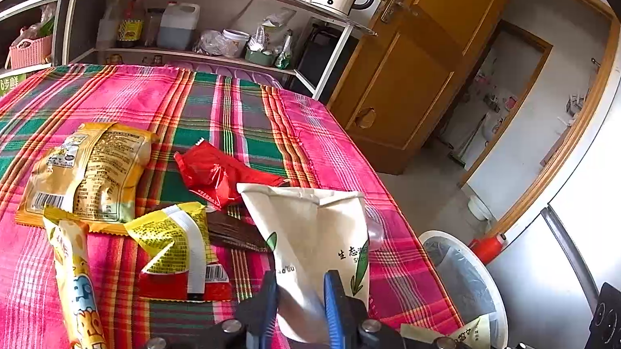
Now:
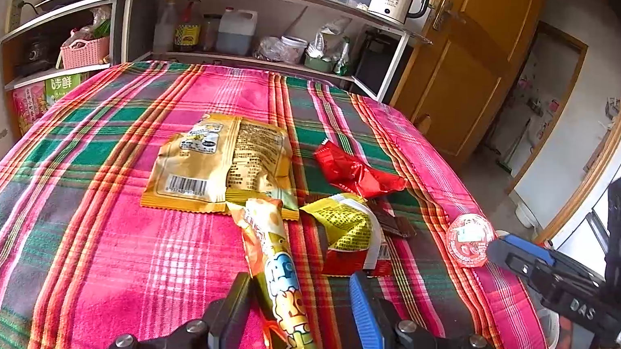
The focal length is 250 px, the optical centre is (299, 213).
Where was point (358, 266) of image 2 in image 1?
[181, 290]
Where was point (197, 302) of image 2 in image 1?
[38, 315]
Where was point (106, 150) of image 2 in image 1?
[5, 167]
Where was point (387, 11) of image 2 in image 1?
[330, 2]
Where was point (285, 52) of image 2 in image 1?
[225, 46]
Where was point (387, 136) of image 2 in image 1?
[289, 131]
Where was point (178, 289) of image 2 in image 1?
[27, 302]
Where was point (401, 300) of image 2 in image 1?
hidden
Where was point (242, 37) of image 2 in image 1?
[183, 31]
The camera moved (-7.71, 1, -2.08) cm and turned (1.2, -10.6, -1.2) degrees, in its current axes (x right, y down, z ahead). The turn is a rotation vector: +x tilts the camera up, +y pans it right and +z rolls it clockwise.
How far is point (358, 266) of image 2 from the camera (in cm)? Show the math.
Same point in image 1: (181, 290)
Lens distortion: too large to triangulate
Estimated depth ≈ 14.6 cm
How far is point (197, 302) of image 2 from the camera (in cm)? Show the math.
Same point in image 1: (38, 315)
Lens distortion: too large to triangulate
Estimated depth ≈ 11.2 cm
